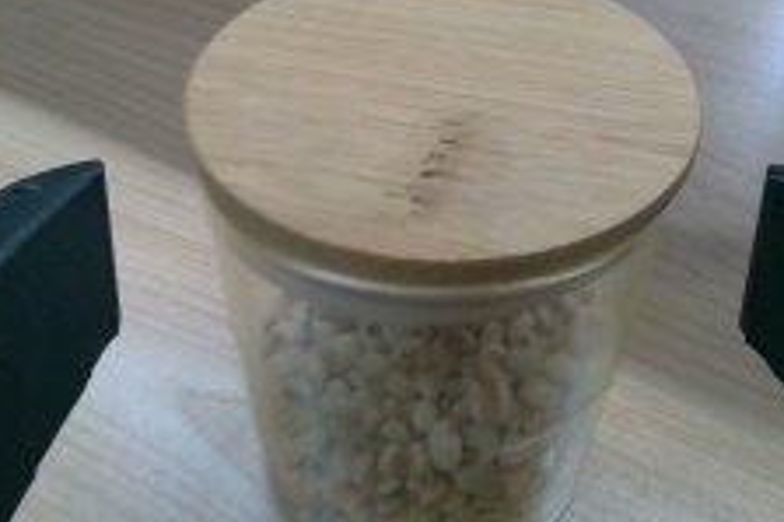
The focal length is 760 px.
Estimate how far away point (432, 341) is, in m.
0.09
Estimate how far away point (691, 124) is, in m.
0.09
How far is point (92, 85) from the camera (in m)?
0.25
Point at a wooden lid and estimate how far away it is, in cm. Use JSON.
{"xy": [442, 110], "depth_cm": 9.8}
